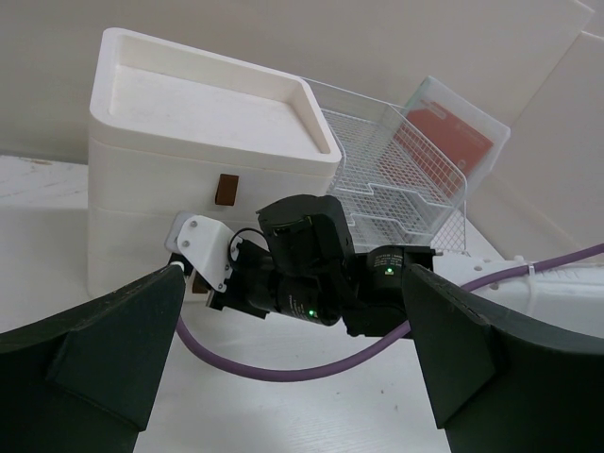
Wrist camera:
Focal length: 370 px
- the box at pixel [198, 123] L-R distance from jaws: Left 4 in.
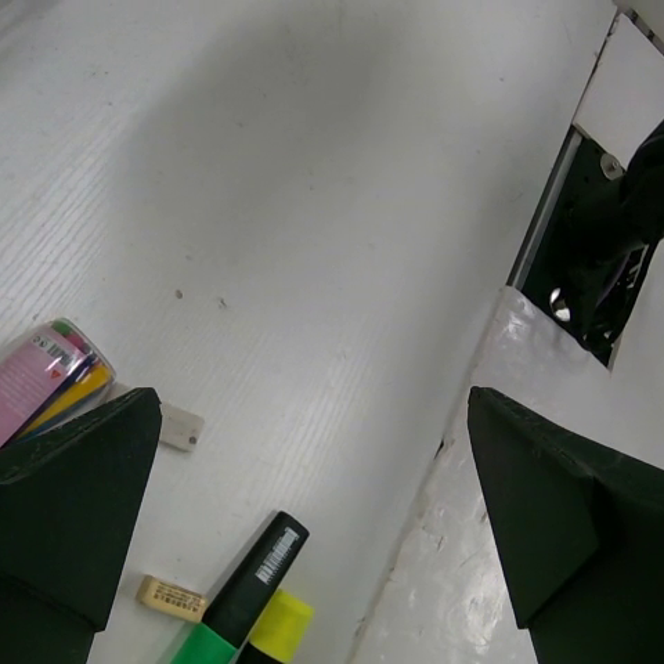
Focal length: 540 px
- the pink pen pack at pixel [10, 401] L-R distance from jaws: Left 5 in.
